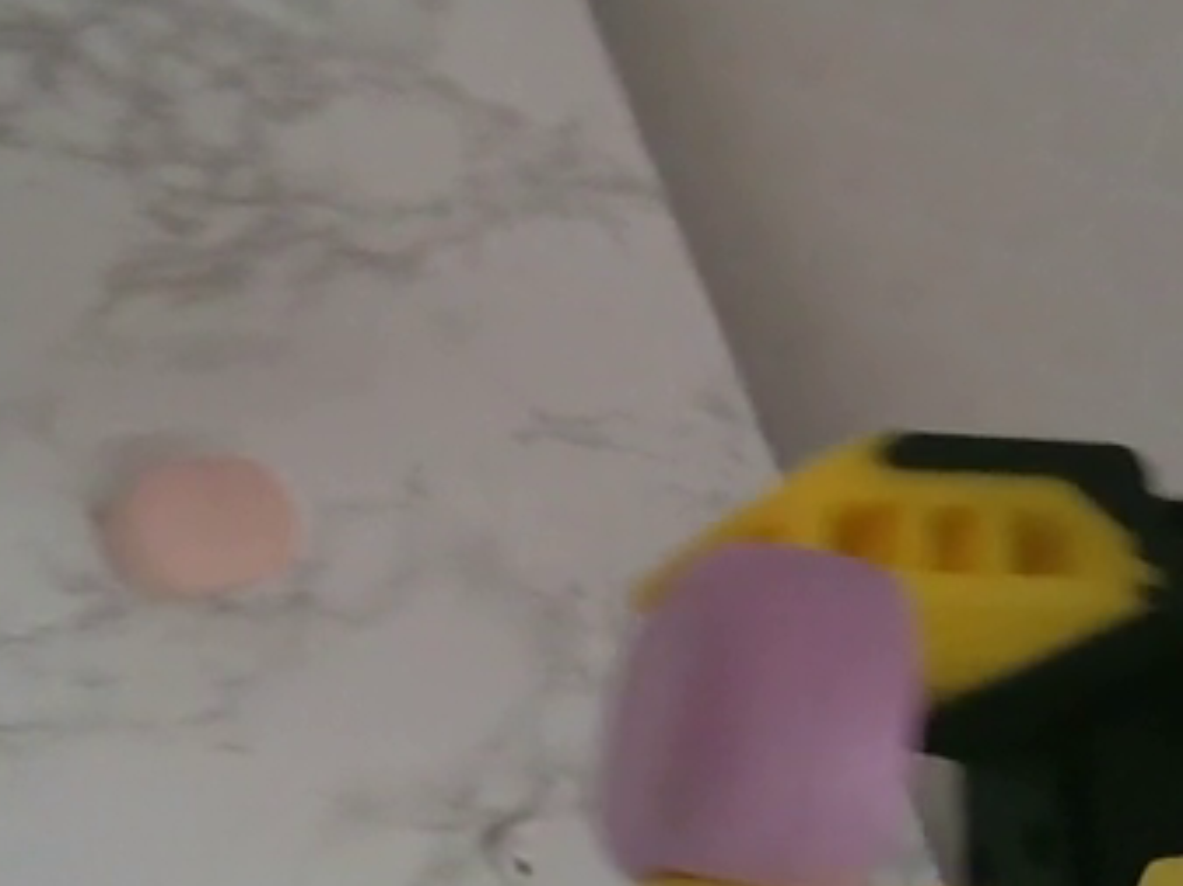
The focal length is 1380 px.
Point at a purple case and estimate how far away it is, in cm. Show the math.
Location: (768, 684)
Opposite edges: (746, 882), (783, 548)
Apparent size = sqrt((783 - 746)^2 + (882 - 548)^2) = 336 px
Actual size ≈ 3.8 cm
Depth = focal length * actual size / apparent size = 1380 * 3.8 / 336 = 15.6 cm
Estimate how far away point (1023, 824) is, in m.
0.21
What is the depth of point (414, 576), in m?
0.51
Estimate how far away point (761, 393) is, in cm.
82.0
